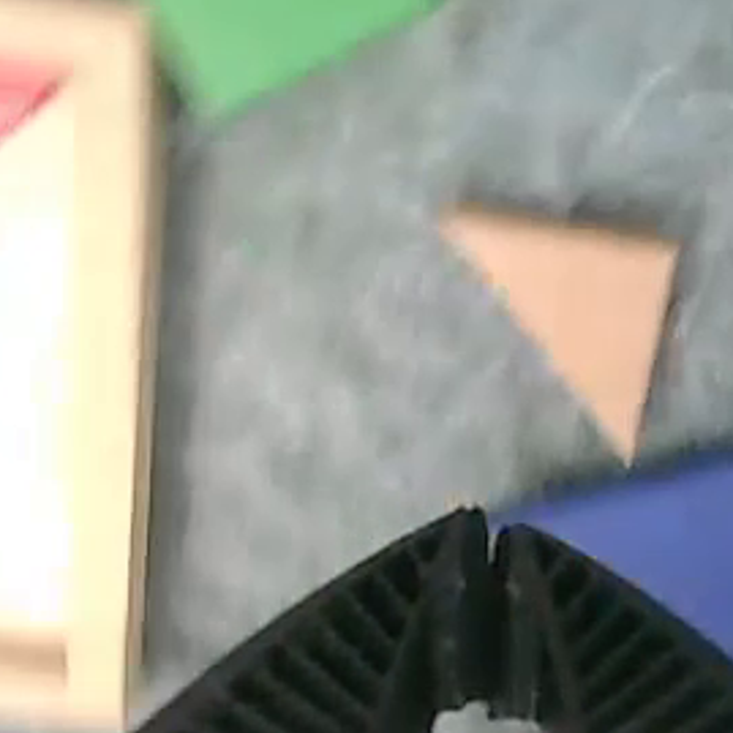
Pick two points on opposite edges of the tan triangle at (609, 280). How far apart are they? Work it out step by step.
Physical size ≈ 2.4 cm
Endpoints: (535, 339), (659, 241)
Apparent size = √((659 − 535)² + (339 − 241)²) = 158 px
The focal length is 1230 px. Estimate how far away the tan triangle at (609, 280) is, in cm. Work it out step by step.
Depth = focal length × physical size / apparent size = 1230 × 2.4 / 158 = 18.7 cm
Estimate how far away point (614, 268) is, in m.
0.18
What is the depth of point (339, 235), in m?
0.18
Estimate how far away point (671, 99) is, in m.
0.17
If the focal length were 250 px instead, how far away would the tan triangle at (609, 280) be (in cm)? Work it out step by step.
Depth = focal length × physical size / apparent size = 250 × 2.4 / 158 = 3.8 cm
